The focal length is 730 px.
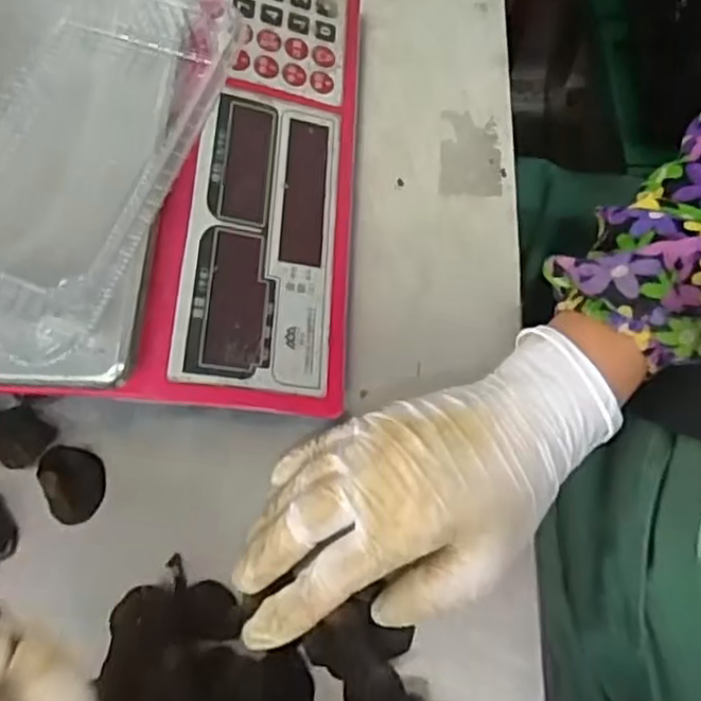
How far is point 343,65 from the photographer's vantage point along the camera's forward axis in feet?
1.328

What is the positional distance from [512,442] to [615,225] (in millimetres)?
122

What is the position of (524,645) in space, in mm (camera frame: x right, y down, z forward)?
(80, 128, 376)

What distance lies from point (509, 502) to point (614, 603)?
90 mm

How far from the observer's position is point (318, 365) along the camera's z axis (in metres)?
0.369

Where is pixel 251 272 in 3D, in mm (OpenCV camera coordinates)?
(-50, -43, 362)

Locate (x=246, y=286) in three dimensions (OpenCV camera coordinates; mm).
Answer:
(-52, -35, 360)

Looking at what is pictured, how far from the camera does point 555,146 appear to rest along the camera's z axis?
3.691ft

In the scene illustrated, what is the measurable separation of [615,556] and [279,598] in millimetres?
162

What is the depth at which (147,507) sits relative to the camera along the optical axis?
406mm

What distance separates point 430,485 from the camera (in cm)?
33.4

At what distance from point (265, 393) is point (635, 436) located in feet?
0.587

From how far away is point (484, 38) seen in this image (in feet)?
1.476

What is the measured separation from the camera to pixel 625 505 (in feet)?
1.228

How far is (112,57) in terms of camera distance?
34.1 centimetres

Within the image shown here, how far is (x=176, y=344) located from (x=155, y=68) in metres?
0.136

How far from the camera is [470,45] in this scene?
0.451 meters
